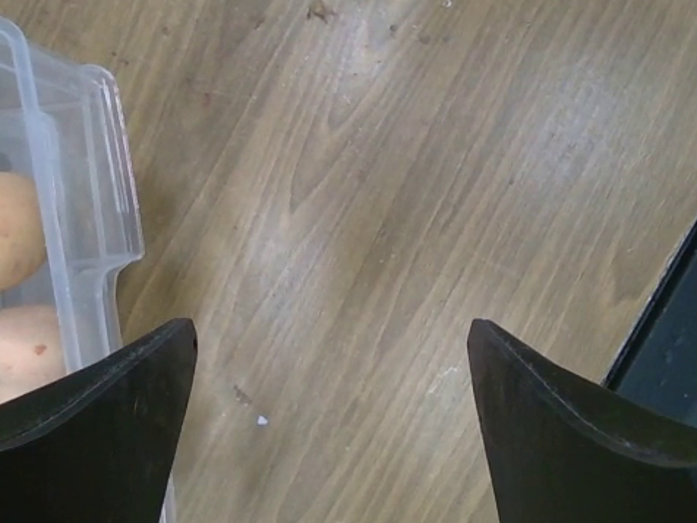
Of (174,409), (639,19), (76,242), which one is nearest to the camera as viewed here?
(174,409)

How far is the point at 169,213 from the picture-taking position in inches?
11.73

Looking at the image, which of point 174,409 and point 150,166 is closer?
point 174,409

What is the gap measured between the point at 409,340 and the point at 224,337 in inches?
3.81

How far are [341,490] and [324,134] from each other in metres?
0.188

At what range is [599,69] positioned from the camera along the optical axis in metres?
0.282

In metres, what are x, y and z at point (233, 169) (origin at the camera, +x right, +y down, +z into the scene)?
(-0.059, -0.047, 0.294)

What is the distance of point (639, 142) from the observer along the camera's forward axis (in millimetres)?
284

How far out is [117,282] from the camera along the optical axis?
30.2cm

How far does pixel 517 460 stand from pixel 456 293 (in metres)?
0.187

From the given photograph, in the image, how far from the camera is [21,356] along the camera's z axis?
0.191m

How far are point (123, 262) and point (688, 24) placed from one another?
0.937 feet

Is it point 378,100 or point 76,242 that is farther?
point 378,100

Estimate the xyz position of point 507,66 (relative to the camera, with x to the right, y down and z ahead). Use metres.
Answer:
(0.079, -0.097, 0.283)

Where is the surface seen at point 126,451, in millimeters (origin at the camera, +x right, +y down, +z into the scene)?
(-42, 36, 109)

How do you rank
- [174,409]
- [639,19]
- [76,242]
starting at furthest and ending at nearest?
[639,19], [76,242], [174,409]

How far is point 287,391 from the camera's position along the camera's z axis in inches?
11.98

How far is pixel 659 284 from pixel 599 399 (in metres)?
0.233

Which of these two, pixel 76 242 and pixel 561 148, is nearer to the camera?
pixel 76 242

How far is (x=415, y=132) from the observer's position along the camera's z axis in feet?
0.946

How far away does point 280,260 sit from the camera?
0.976 ft

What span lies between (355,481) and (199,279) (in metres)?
0.136

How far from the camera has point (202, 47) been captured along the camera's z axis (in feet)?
0.948
